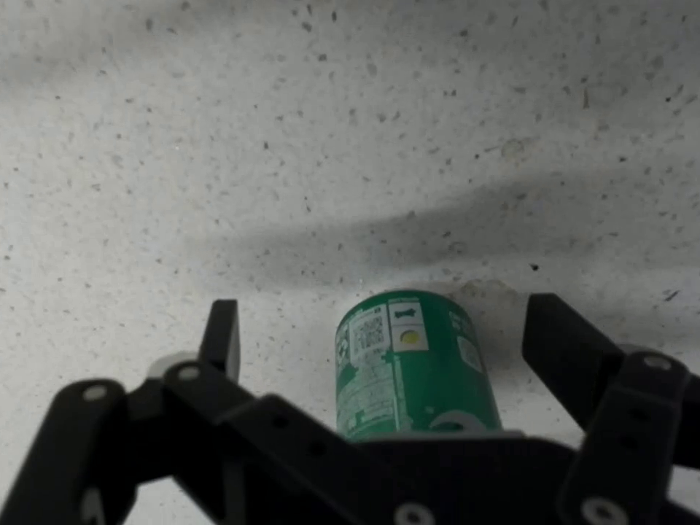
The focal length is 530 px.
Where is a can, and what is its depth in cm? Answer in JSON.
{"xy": [415, 364], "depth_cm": 18.3}
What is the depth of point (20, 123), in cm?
17.9
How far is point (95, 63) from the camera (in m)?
0.17
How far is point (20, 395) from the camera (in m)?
0.28
